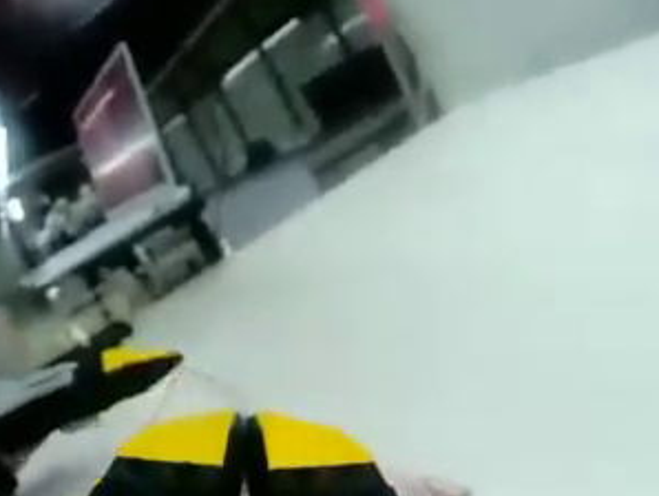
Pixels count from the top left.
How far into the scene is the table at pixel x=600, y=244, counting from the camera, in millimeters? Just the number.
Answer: 273
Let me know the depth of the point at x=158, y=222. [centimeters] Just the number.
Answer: 65.8
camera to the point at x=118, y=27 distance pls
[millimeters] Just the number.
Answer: 608
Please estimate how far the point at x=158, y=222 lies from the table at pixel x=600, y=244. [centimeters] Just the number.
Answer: 58.0
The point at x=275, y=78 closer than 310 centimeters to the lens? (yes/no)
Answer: No.
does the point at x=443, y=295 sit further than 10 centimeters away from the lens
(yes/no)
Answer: Yes.
